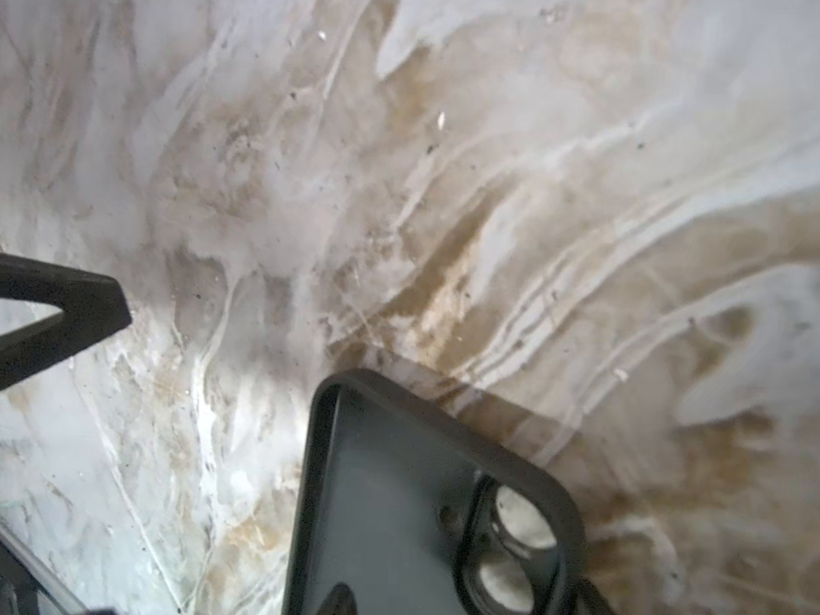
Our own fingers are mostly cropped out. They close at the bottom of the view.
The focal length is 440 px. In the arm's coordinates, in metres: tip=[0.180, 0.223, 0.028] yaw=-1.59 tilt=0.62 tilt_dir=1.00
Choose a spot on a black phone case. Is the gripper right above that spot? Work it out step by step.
Black phone case: pixel (404, 477)
Going straight down, the gripper lands at: (489, 570)
Offset right in the image ≈ -0.023 m
Offset up in the image ≈ 0.018 m
Image right, in the arm's axes = (cos(yaw), sin(yaw)) = (cos(-1.59), sin(-1.59)) = (-0.019, -1.000)
Image up, in the arm's axes = (-sin(yaw), cos(yaw)) = (1.000, -0.019)
Move = offset right * image right + offset up * image up = -0.023 * (-0.019, -1.000) + 0.018 * (1.000, -0.019) = (0.018, 0.023) m
New position = tip + move = (0.180, 0.223) + (0.018, 0.023) = (0.198, 0.246) m
Length of the move = sqrt(0.018^2 + 0.023^2) = 0.029 m
Lined up (within 0.02 m)? 0.029 >= 0.02, so no
